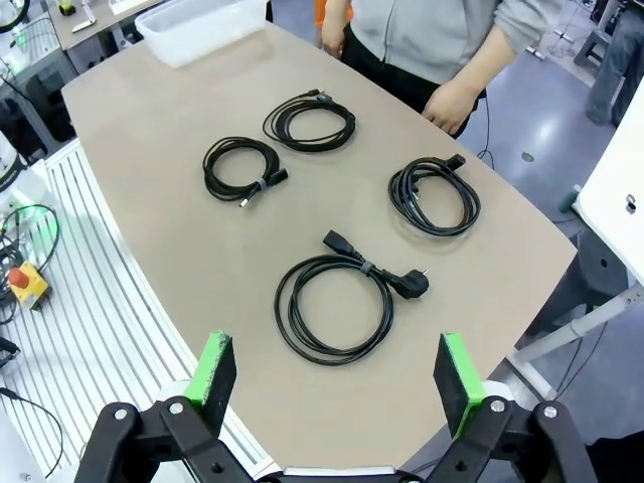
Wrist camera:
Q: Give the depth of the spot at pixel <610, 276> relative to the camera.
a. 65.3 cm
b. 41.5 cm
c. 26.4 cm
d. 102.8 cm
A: d
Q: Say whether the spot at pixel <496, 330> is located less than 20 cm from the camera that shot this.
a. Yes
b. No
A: b
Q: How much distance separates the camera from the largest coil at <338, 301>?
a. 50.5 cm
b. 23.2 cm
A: a
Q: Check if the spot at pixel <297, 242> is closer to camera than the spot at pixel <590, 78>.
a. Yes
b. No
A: a
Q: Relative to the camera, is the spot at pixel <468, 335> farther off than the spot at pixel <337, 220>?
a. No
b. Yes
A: a
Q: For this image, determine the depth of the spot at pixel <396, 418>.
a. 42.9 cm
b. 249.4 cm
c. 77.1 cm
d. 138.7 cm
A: a
